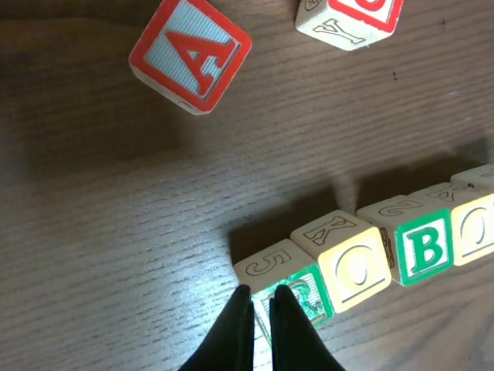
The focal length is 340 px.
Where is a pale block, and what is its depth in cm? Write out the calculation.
Pixel: (473, 205)
Endpoints: (446, 182), (491, 251)
Apparent size = sqrt((491 - 446)^2 + (251 - 182)^2) = 82 px
True size ≈ 3.9 cm
Distance from the camera = focal length * true size / apparent size = 340 * 3.9 / 82 = 16.2 cm
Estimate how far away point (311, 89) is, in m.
0.151
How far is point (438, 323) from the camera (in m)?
0.200
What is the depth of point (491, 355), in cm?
22.0
